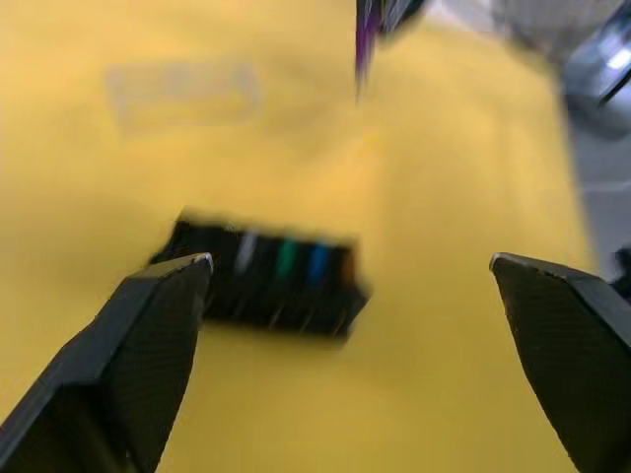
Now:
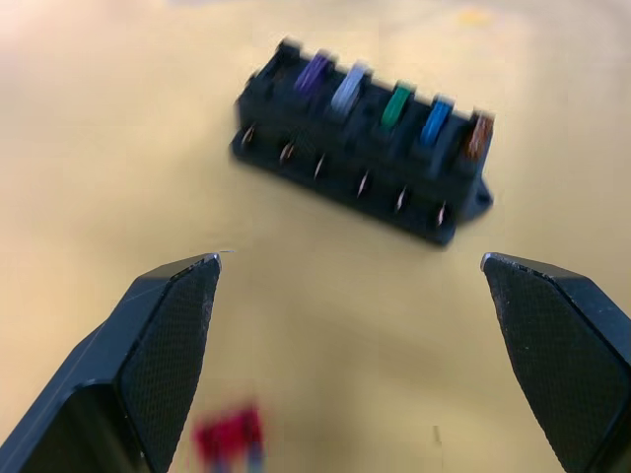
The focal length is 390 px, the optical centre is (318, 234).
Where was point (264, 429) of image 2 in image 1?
out of view
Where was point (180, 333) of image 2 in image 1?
on the gripper
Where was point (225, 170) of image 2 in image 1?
hidden
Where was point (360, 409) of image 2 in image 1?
out of view
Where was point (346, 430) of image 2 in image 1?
out of view
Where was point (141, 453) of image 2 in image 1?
on the gripper
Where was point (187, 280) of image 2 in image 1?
on the gripper
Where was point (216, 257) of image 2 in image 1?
on the gripper
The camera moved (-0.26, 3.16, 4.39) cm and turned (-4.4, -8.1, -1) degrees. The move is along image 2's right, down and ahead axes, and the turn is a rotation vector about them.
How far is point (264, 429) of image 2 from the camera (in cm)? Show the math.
Match in image 1: out of view, so can't triangulate
Depth by eye ≈ 11.3 cm
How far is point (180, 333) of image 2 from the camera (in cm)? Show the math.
Match in image 1: it moves with the camera, so can't triangulate
Depth by eye ≈ 7.5 cm
